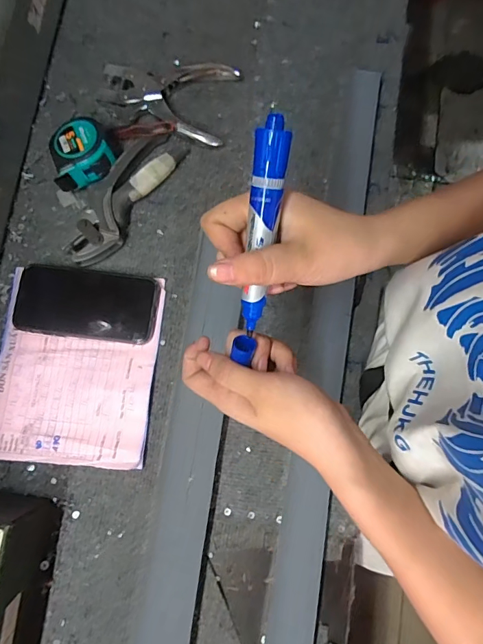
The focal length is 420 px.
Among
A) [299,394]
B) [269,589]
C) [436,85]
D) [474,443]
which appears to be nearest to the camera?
[474,443]

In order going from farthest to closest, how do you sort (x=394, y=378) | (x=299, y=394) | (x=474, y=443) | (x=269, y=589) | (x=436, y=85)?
(x=436, y=85), (x=269, y=589), (x=394, y=378), (x=299, y=394), (x=474, y=443)

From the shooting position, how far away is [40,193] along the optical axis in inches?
18.76

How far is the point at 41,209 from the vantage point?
0.471 meters

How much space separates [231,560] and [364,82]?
1.753 ft

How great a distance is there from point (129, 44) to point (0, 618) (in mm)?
604

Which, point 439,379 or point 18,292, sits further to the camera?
point 18,292

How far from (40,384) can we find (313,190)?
0.364m

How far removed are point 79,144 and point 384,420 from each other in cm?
41.2

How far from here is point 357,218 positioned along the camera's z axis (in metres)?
0.273

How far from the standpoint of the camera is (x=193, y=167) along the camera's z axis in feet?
1.585

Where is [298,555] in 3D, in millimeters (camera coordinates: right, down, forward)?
(55, 225, 406)

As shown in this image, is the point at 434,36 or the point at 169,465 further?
the point at 434,36

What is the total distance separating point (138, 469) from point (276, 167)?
32.4 cm

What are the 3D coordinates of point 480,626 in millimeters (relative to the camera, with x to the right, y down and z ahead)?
(154, 197, 272)

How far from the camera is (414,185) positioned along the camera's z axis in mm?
1410

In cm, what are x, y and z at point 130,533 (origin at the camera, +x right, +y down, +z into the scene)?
(-10.9, 20.5, 41.0)

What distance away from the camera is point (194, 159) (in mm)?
485

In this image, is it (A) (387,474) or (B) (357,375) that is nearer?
(A) (387,474)

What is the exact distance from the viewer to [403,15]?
51.3cm

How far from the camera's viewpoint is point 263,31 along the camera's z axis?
51.3cm

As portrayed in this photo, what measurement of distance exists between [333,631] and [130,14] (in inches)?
28.50

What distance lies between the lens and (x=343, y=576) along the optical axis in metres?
0.405
